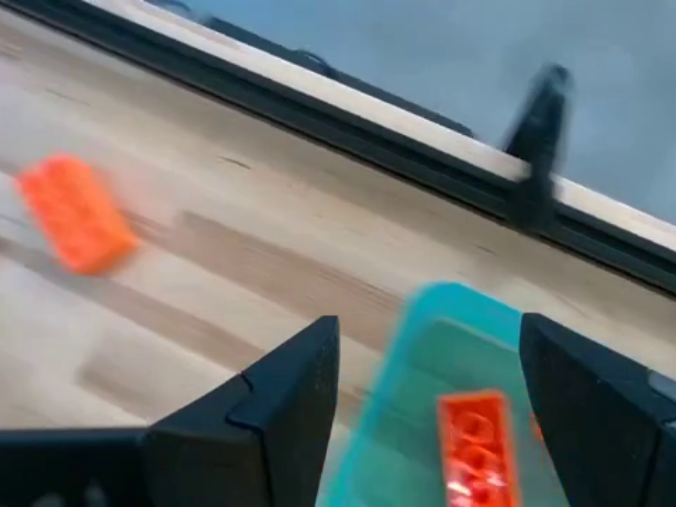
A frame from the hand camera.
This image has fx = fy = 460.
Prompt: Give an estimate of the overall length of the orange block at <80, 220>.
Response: 0.070 m

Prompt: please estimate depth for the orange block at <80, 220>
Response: 0.251 m

